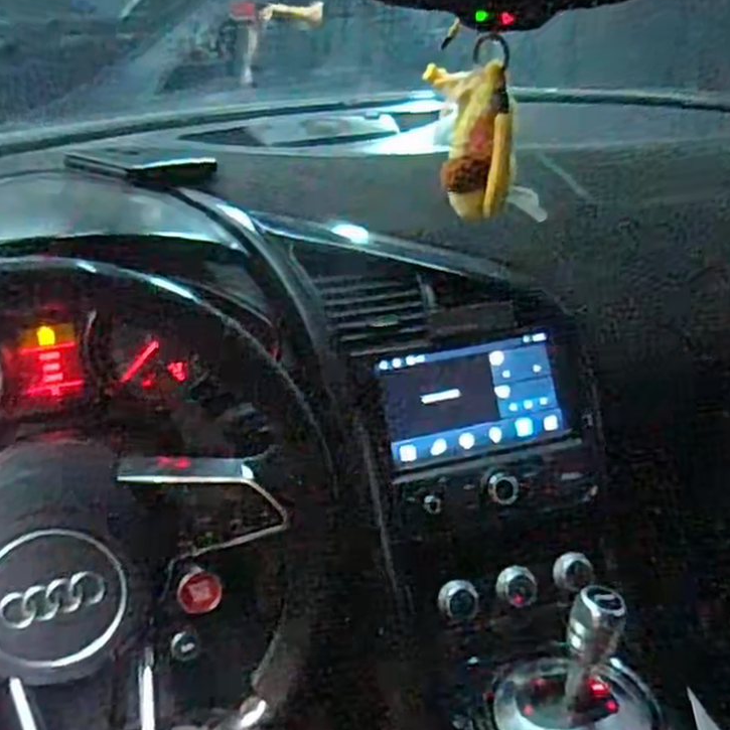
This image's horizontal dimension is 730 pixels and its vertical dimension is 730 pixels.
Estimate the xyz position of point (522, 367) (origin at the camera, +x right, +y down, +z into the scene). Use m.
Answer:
(0.152, 0.002, 0.775)

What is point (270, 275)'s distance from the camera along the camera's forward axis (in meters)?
0.741

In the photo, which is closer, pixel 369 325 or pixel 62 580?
pixel 62 580

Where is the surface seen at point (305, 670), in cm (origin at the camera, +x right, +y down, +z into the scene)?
(-5.0, 25.6, 68.0)

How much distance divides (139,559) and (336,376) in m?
0.264

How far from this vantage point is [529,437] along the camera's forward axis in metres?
0.770

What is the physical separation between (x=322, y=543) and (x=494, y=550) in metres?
0.159

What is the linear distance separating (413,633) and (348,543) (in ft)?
0.306

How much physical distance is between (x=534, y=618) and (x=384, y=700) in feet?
0.495

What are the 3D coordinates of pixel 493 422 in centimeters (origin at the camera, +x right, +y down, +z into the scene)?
(12.3, 5.4, 76.5)

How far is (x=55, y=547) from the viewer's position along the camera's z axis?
47.3 cm

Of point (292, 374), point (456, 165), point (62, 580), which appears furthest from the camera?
point (292, 374)

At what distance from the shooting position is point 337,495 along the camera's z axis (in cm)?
71.6

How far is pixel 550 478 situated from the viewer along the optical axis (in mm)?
759

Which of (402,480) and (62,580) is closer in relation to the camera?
(62,580)

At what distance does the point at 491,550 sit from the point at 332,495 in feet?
0.509

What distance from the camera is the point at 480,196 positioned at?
62.9 centimetres

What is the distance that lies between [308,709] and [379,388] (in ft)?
0.913

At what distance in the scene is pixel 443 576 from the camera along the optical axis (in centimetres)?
71.7

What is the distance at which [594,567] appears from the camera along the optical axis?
741 mm

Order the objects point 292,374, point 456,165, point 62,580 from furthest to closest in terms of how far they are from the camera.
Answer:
point 292,374
point 456,165
point 62,580

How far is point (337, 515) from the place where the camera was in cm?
71.3
